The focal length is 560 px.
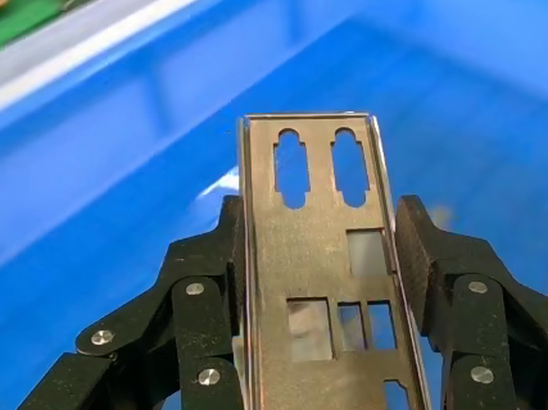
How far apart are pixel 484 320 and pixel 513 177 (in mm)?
243

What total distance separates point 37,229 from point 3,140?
0.208ft

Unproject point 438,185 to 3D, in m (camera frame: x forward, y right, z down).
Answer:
(0.328, 0.097, -0.012)

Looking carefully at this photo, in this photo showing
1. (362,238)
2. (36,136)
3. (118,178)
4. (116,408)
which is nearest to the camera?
(116,408)

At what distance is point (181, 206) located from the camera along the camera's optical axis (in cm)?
32.4

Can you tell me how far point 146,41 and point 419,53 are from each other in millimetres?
203

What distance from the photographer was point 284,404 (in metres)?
0.138

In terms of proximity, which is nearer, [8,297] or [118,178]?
[8,297]

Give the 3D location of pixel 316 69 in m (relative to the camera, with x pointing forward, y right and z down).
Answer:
(0.398, 0.030, -0.097)

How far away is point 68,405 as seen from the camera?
92mm

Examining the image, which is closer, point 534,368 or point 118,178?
point 534,368

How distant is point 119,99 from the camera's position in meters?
0.309

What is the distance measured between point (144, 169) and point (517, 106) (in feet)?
0.804

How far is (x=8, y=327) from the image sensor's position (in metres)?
0.282

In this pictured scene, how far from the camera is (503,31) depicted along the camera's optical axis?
361 millimetres

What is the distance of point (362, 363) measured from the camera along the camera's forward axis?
0.470ft

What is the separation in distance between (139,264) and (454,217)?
6.92 inches

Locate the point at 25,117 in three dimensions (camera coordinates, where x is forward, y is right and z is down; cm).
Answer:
(27.2, -12.1, -4.3)

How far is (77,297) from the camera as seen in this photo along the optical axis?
0.951 feet

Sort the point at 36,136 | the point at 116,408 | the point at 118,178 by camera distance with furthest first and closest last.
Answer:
the point at 118,178
the point at 36,136
the point at 116,408

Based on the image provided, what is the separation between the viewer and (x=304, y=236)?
0.167 meters

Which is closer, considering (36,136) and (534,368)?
(534,368)

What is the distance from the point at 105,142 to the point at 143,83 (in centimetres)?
4.0
